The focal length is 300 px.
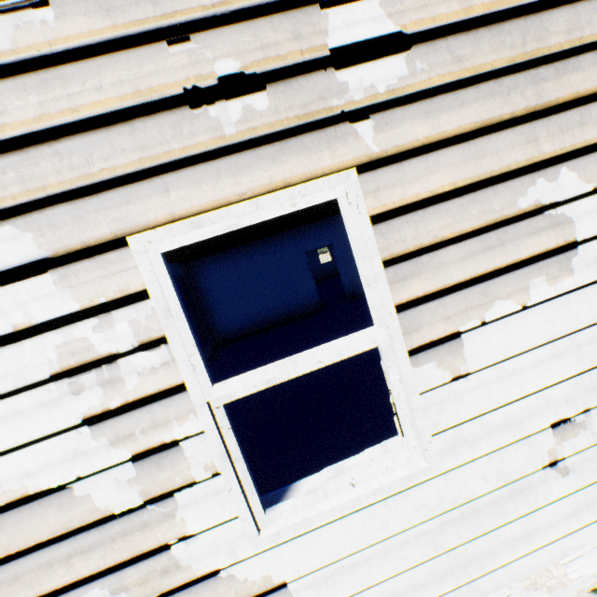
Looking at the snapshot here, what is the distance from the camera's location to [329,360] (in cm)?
149

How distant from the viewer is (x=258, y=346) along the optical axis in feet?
29.7

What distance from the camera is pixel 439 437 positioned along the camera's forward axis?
1.58 meters

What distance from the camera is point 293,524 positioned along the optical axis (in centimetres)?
149

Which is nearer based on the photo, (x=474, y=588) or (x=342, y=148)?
(x=342, y=148)

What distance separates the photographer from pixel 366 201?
1392 millimetres

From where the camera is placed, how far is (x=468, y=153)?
144 cm

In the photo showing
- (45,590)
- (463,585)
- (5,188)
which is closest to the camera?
(5,188)

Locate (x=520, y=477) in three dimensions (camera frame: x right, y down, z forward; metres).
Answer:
(1.25, 1.00, 1.68)

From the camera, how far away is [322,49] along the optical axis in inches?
51.1

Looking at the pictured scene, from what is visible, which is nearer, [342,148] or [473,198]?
[342,148]

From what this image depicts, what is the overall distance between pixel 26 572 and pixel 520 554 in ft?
8.36

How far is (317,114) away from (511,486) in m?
2.20

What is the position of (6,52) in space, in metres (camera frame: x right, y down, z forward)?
(-1.11, -0.93, 1.13)

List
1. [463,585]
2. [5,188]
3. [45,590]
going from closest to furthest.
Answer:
[5,188], [45,590], [463,585]

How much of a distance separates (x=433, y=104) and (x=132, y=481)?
2228 mm

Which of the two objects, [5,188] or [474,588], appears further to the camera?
[474,588]

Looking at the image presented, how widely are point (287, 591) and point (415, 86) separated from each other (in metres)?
2.56

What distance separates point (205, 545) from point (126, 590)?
410mm

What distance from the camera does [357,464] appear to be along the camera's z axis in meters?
1.76

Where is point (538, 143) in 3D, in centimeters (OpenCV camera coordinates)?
(120, -77, 149)

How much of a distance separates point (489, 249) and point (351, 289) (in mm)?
10367

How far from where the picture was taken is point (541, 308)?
1585 millimetres
